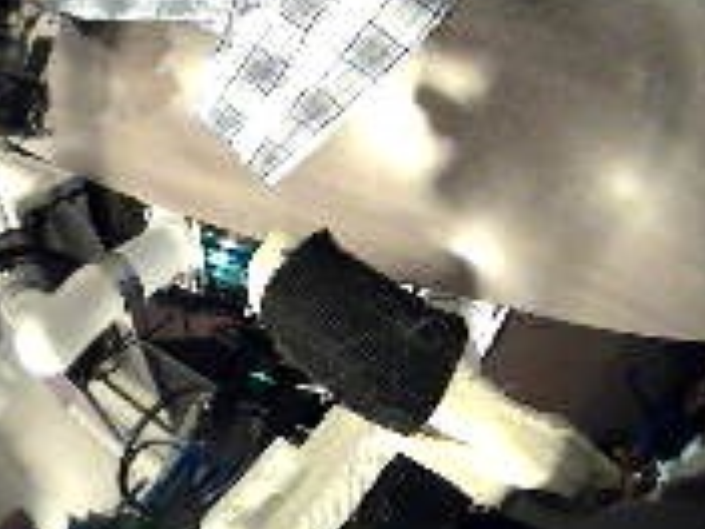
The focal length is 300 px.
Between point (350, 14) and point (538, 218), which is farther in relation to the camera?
point (538, 218)

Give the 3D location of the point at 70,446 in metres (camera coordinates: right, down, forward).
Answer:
(-3.528, 2.701, 2.589)

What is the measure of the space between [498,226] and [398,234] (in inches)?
3.35

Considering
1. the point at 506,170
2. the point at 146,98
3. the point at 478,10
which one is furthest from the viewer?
the point at 146,98

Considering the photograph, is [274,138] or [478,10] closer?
[478,10]

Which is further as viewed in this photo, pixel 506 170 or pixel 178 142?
pixel 178 142

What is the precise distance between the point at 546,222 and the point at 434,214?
9.4 centimetres

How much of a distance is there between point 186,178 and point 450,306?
1.169ft

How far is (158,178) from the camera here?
311 mm

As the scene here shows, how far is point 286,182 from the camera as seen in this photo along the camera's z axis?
0.27 m

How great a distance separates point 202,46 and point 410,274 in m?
0.29

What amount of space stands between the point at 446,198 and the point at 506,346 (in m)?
1.28

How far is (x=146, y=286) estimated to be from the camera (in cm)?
38.6

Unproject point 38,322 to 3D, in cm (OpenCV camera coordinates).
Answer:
(-35.4, 8.5, 22.8)

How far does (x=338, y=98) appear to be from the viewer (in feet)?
0.70

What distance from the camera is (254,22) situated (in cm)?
18.8

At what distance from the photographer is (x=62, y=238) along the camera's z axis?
3.636 ft

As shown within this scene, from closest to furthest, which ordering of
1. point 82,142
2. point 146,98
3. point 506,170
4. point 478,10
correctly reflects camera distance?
point 478,10 < point 506,170 < point 146,98 < point 82,142

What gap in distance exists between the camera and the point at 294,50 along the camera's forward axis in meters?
0.20

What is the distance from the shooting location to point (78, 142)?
316mm

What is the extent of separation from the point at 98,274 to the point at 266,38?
0.37 meters

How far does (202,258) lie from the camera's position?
47.6cm

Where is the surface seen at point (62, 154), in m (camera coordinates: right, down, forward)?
(-0.492, -0.183, 0.340)
